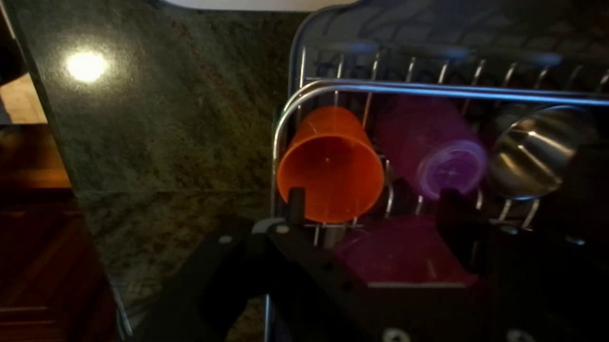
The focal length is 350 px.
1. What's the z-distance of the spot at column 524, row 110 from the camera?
29.7 centimetres.
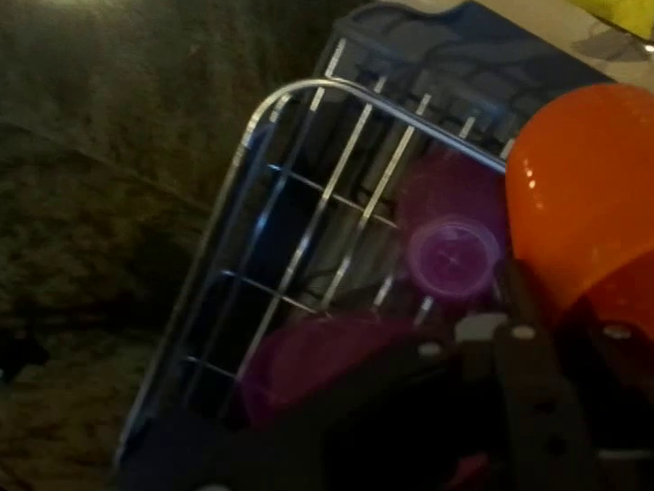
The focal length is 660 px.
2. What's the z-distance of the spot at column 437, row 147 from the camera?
43.7 centimetres.
